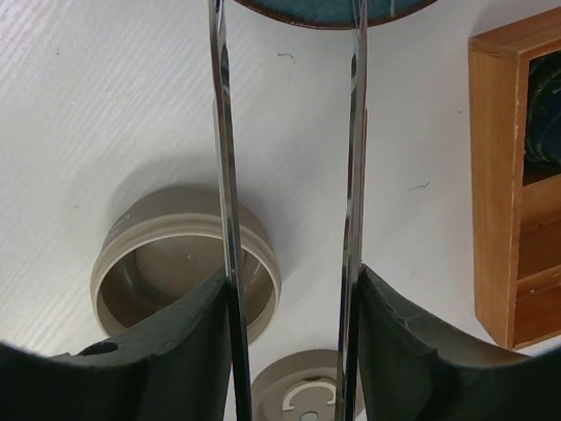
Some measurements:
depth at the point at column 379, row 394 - 9.4 centimetres.
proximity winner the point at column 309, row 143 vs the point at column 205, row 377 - The point at column 205, row 377.
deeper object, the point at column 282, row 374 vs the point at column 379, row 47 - The point at column 282, row 374.
